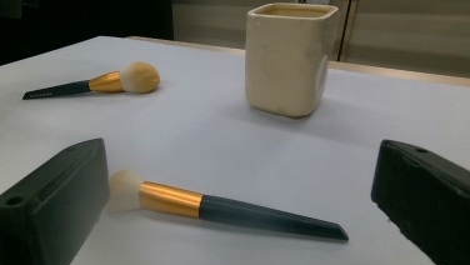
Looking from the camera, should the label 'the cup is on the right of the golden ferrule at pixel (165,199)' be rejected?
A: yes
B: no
B: no
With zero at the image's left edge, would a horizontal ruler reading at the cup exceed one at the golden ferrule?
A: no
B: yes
B: yes
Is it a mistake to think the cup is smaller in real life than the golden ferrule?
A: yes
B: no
A: yes
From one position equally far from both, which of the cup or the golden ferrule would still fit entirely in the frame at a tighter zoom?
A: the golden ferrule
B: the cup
A: the golden ferrule
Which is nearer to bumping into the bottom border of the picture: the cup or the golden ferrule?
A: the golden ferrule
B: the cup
A: the golden ferrule
